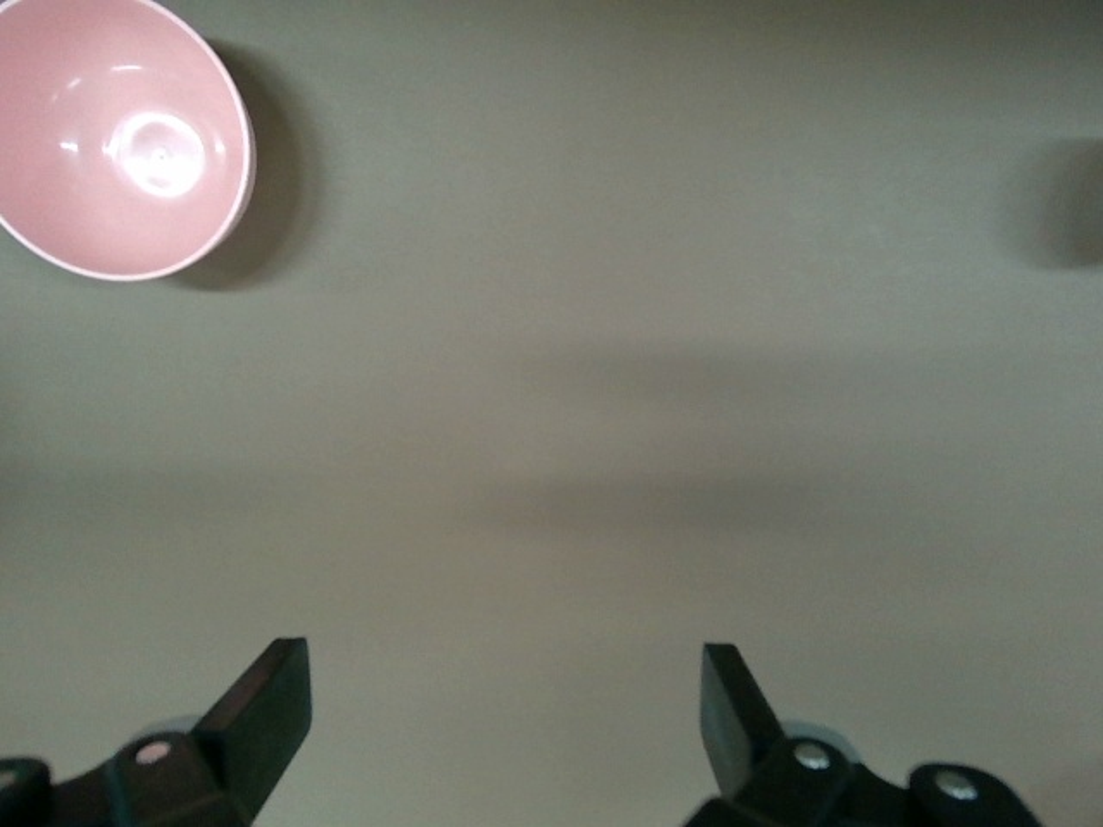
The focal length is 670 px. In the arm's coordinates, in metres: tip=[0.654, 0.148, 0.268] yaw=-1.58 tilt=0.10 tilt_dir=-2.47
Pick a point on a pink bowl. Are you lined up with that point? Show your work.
Pink bowl: at (128, 154)
Going straight down, the gripper lands at: (508, 430)
Gap right in the picture ≈ -0.205 m
Gap up in the picture ≈ 0.164 m
Picture right, in the arm's axes = (cos(yaw), sin(yaw)) = (cos(-1.58), sin(-1.58)) = (-0.009, -1.000)
Picture up, in the arm's axes = (-sin(yaw), cos(yaw)) = (1.000, -0.009)
Move = gap right × picture right + gap up × picture up = -0.205 × (-0.009, -1.000) + 0.164 × (1.000, -0.009) = (0.166, 0.204) m
New position = tip + move = (0.654, 0.148) + (0.166, 0.204) = (0.820, 0.352) m
Length of the move = √(0.166² + 0.204²) = 0.263 m
Lined up (within 0.02 m)? 0.263 ≥ 0.02, so no
